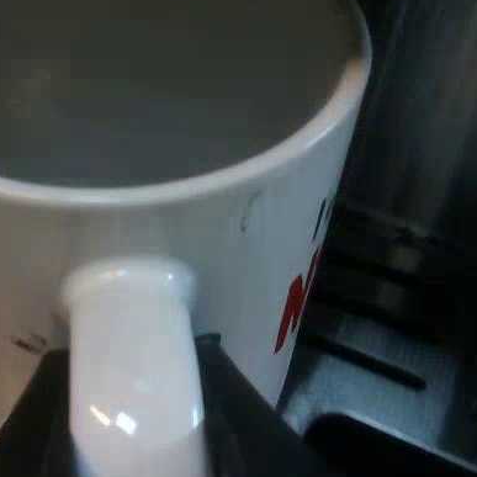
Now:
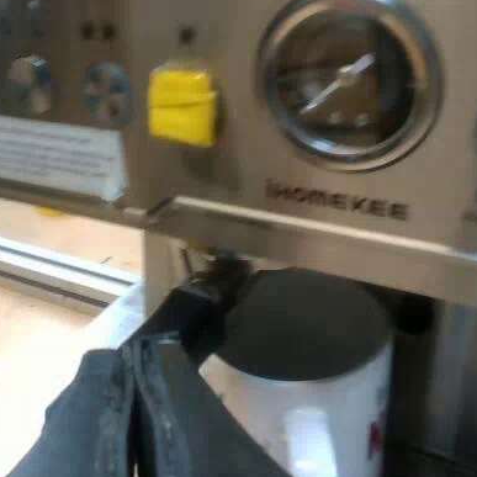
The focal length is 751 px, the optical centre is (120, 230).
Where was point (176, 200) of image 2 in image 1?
out of view
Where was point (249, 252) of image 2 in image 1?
out of view
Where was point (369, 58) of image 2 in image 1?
out of view
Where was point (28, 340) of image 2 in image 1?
out of view
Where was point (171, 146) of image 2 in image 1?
out of view
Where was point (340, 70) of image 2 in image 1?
out of view
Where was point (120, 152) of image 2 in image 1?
out of view
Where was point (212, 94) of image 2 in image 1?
out of view
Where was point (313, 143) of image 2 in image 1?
out of view
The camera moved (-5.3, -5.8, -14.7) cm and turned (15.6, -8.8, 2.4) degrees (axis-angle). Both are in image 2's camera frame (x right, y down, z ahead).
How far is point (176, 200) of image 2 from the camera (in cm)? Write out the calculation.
Match in image 1: out of view, so can't triangulate
Estimated depth ~ 23.8 cm
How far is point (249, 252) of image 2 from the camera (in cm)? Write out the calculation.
Match in image 1: out of view, so can't triangulate
Estimated depth ~ 23.2 cm
